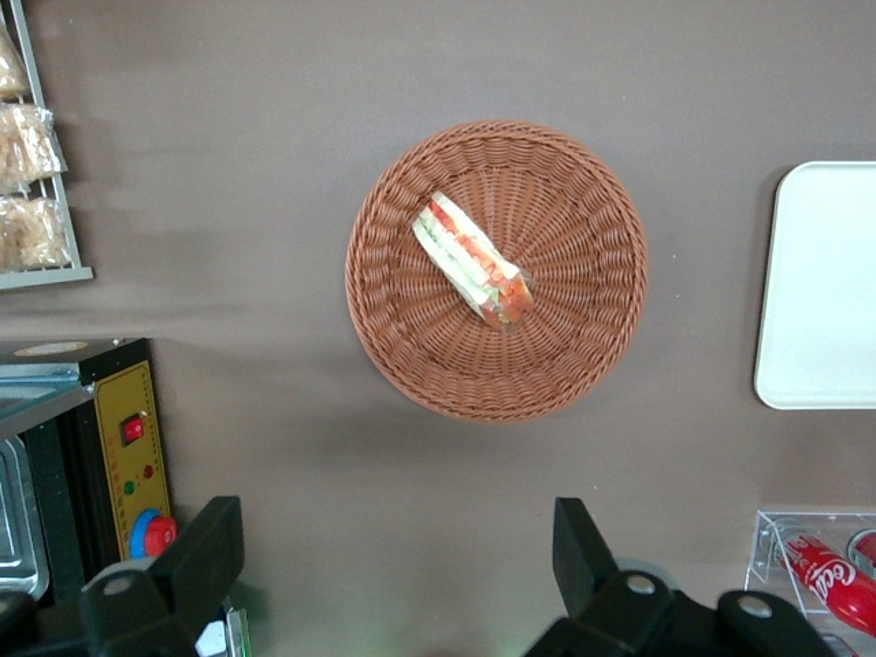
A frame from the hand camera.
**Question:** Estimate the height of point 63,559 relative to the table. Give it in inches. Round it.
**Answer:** 6

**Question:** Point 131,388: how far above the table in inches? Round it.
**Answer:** 2

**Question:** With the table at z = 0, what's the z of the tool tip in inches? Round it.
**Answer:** 17

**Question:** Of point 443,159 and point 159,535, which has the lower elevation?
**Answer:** point 443,159

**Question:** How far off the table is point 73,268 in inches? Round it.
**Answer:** 1

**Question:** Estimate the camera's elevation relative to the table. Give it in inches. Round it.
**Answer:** 22

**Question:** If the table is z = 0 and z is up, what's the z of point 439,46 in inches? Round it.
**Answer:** 0

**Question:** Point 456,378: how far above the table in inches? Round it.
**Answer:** 1

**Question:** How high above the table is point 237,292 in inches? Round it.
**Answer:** 0

